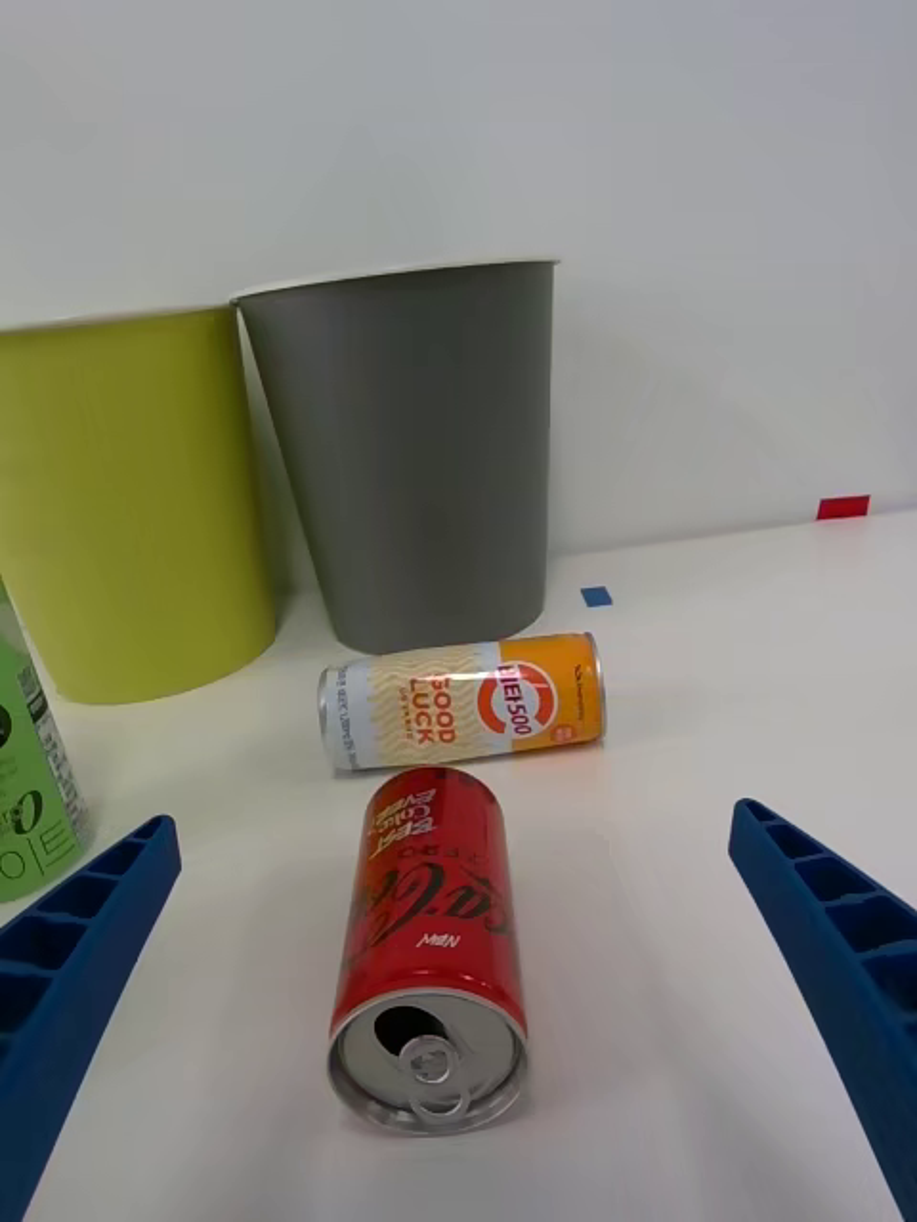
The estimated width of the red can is 48 mm.
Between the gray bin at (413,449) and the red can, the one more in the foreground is the red can.
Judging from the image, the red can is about 109 mm long.
